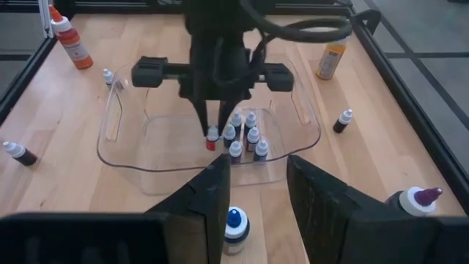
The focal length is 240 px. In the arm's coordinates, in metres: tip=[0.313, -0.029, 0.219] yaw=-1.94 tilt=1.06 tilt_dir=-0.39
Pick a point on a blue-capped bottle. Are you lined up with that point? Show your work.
Blue-capped bottle: at (234, 229)
Going straight down, the gripper lands: below the picture
Gap right in the picture ≈ -0.006 m
Gap up in the picture ≈ 0.019 m
Picture right, in the arm's axes = (cos(yaw), sin(yaw)) = (cos(-1.94), sin(-1.94)) = (-0.361, -0.933)
Picture up, in the arm's axes = (-sin(yaw), cos(yaw)) = (0.933, -0.361)
Move = gap right · picture right + gap up · picture up = -0.006 · (-0.361, -0.933) + 0.019 · (0.933, -0.361) = (0.020, -0.001) m
Target = tip + move = (0.313, -0.029) + (0.020, -0.001) = (0.333, -0.030) m
Length of the move = √(0.020² + (-0.001)²) = 0.02002 m
Lined up (within 0.02 m)? 0.02002 ≥ 0.02, so no
